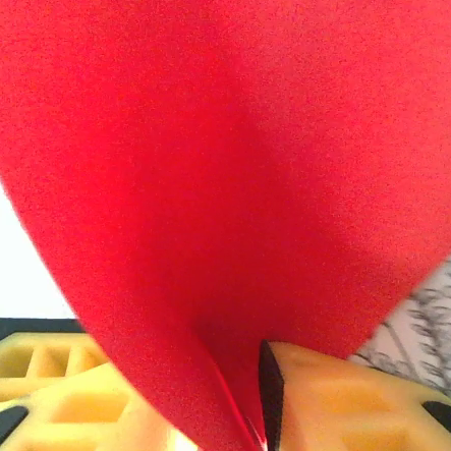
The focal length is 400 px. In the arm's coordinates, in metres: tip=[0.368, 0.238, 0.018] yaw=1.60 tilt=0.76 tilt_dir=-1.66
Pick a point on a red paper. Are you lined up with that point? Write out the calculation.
Red paper: pixel (243, 152)
Going straight down, the gripper lands at: (223, 359)
Error right in the picture: about 0.003 m
Error up in the picture: about 0.049 m
Picture right, in the arm's axes = (cos(yaw), sin(yaw)) = (cos(1.60), sin(1.60)) = (-0.029, 1.000)
Picture up, in the arm's axes = (-sin(yaw), cos(yaw)) = (-1.000, -0.029)
Move = error right * picture right + error up * picture up = 0.003 * (-0.029, 1.000) + 0.049 * (-1.000, -0.029) = (-0.049, 0.002) m
New position = tip + move = (0.368, 0.238) + (-0.049, 0.002) = (0.319, 0.240) m
Distance to move = sqrt((-0.049)^2 + 0.002^2) = 0.049 m
Lined up (within 0.02 m)? 0.049 >= 0.02, so no
